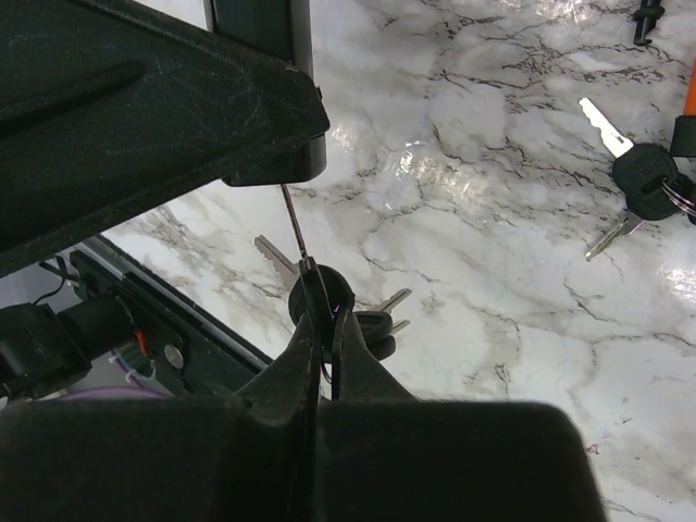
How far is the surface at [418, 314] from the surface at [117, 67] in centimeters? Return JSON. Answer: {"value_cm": 23.9}
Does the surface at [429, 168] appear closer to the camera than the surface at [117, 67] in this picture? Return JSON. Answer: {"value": false}
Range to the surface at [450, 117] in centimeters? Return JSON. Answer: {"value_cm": 22.9}
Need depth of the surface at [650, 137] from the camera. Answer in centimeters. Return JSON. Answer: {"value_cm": 18.7}
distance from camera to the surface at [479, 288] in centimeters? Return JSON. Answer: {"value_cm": 25.8}
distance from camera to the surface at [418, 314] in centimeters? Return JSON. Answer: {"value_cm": 28.9}
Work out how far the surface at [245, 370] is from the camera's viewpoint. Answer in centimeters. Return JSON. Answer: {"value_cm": 42.3}
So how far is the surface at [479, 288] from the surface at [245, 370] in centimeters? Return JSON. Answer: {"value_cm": 26.2}
